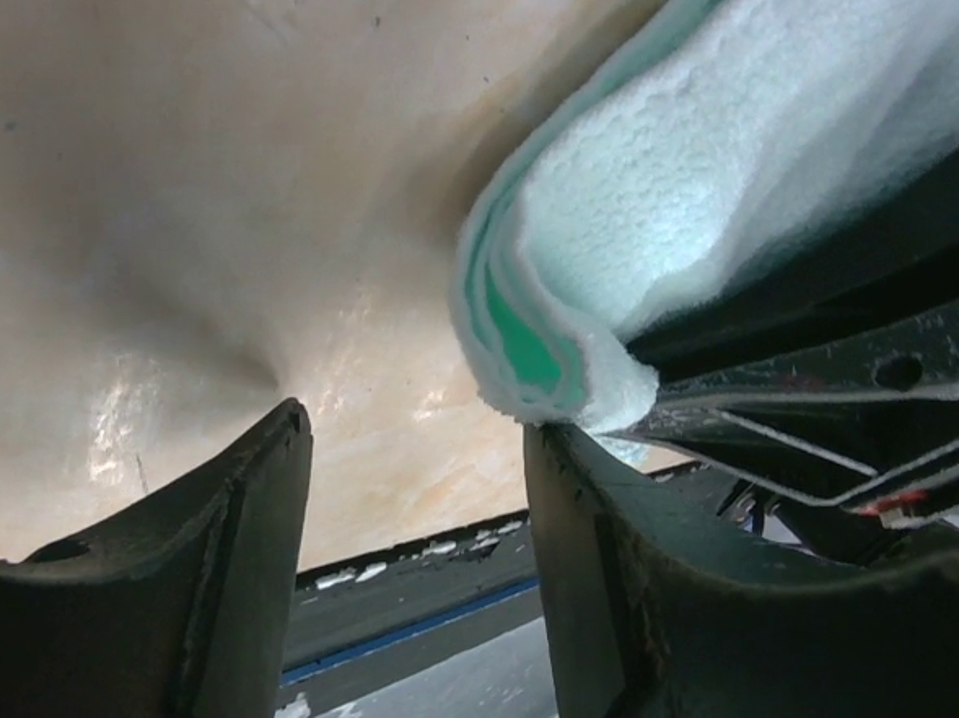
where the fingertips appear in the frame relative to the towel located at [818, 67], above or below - below
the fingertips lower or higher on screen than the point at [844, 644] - higher
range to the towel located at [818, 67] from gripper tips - 11 cm
